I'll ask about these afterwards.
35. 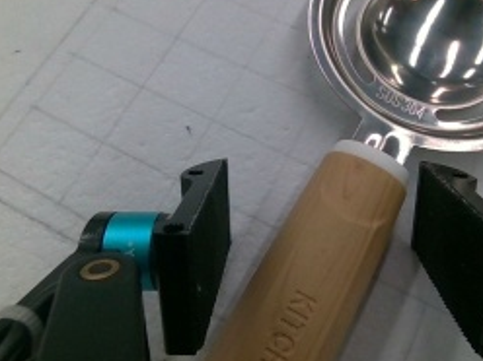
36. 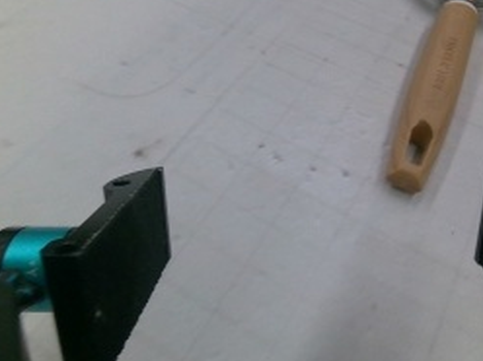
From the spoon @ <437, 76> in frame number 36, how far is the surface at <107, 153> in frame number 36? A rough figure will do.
~0.15 metres
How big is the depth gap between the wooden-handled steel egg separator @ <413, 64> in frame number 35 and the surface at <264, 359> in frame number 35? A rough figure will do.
~0.03 metres
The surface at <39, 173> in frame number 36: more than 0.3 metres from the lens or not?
Nope
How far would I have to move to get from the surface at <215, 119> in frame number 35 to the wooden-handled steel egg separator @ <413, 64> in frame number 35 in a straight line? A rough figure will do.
~0.06 metres
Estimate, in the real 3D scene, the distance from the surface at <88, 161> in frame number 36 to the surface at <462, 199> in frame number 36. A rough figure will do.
~0.16 metres
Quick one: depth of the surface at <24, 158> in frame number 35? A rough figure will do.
~0.12 metres
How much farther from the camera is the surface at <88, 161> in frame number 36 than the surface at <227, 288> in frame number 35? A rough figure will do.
0.08 metres
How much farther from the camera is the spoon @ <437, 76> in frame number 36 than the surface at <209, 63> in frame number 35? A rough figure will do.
0.06 metres
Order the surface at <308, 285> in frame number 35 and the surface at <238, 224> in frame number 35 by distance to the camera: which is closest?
The surface at <308, 285> in frame number 35
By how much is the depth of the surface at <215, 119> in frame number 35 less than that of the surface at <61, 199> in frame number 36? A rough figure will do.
0.05 metres
